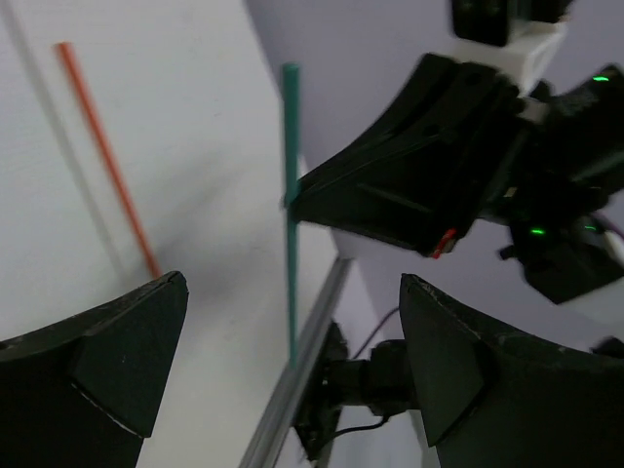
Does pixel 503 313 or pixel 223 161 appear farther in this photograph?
pixel 503 313

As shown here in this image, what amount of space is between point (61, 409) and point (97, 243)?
0.763 feet

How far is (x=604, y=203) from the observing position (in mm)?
237

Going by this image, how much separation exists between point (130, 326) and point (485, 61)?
0.215m

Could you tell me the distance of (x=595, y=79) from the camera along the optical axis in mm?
220

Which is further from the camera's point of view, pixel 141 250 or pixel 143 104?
pixel 143 104

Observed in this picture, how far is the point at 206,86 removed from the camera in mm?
449

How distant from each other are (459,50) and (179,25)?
334 mm

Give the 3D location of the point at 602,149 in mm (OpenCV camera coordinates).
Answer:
(170, -50, 216)

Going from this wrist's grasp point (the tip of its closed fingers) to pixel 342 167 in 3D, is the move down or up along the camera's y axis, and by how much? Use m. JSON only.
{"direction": "up", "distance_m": 0.052}

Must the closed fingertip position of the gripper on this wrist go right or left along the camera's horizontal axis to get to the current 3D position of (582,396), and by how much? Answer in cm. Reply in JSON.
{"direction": "right", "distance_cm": 4.2}

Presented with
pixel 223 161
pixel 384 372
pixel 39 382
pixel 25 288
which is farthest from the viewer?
pixel 384 372

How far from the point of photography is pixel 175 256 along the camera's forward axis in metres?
0.350

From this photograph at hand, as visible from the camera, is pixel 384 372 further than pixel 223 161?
Yes

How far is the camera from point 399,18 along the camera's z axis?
563mm

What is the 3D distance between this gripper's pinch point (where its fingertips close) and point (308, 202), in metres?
0.048

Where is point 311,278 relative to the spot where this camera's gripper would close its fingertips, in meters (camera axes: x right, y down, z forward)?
(0.016, 0.047, 0.457)

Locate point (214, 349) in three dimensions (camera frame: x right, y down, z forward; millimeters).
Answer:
(-87, 109, 372)

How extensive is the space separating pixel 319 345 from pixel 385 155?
16.34 inches

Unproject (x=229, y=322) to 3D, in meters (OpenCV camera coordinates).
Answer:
(-0.079, 0.088, 0.401)

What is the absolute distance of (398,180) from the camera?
0.656 ft

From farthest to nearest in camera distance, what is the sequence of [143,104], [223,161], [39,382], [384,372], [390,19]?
[390,19] → [384,372] → [223,161] → [143,104] → [39,382]

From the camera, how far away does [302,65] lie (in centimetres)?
62.8

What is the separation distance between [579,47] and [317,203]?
21.02 inches

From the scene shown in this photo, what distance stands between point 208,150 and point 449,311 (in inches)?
14.84

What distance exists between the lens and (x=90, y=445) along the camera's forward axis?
0.280 feet

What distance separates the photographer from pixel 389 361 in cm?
48.8
